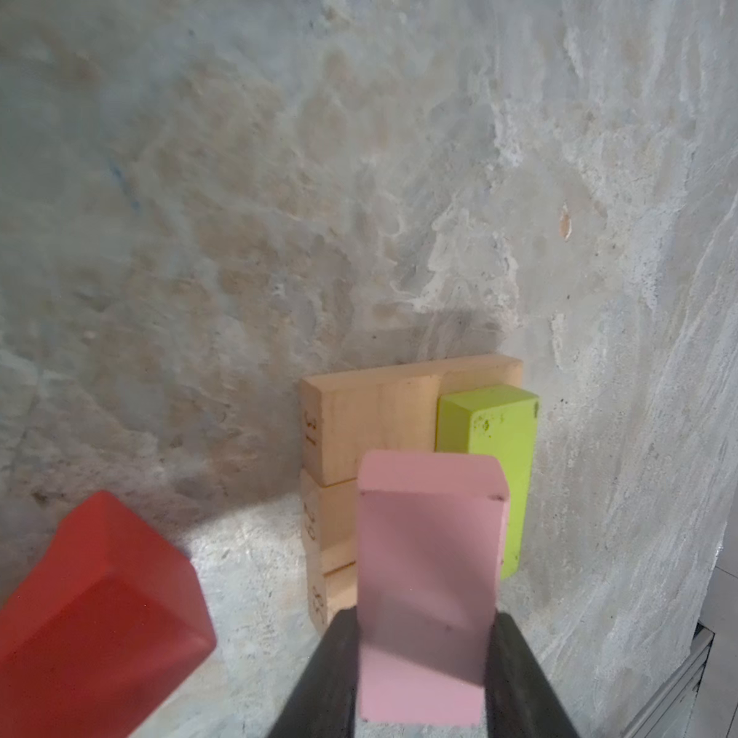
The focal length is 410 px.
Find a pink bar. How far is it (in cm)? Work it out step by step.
Location: (432, 500)
Edges: (358, 585), (496, 591)
Span in the image = √((496 - 358)² + (591 - 585)²) = 138 px
Physical span ≈ 2.8 cm
Depth = focal length · physical span / span in the image = 410 · 2.8 / 138 = 8.3 cm
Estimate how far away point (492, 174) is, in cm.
13.3
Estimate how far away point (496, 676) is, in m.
0.07
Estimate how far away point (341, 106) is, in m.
0.10
